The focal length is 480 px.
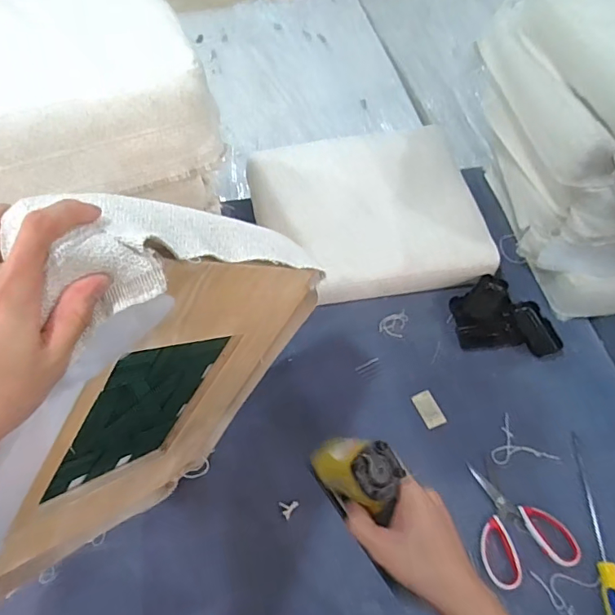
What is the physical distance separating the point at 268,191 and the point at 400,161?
1.010 ft

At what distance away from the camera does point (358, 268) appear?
939mm

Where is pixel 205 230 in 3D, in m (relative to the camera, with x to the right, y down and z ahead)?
(-0.093, -0.069, 0.435)

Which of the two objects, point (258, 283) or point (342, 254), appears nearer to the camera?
point (258, 283)

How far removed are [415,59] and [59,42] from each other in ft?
4.551

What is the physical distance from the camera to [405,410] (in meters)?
0.850

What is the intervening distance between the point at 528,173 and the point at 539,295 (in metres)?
0.229

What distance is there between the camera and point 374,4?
1954mm

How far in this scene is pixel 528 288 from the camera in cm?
97.5

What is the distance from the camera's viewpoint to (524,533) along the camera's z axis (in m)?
0.730

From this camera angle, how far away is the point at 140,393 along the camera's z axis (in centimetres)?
51.0

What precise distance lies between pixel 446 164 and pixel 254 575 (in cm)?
91.2

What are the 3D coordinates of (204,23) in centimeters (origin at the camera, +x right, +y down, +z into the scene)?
(-41.2, -112.2, 193.2)

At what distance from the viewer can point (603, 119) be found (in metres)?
0.772

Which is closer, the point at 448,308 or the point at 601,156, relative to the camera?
the point at 601,156

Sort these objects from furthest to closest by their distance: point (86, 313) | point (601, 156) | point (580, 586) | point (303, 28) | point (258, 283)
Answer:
point (303, 28) > point (601, 156) > point (580, 586) > point (258, 283) > point (86, 313)

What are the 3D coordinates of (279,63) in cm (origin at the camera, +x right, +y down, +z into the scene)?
(-10.3, -86.2, 174.3)

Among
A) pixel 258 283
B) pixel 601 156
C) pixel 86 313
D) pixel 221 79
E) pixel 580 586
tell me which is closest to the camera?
pixel 86 313

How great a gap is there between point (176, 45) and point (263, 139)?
918 mm

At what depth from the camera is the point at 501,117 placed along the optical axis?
101.1 cm

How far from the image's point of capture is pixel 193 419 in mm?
679

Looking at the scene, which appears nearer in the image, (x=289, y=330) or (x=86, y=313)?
(x=86, y=313)

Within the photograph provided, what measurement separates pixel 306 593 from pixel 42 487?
426mm
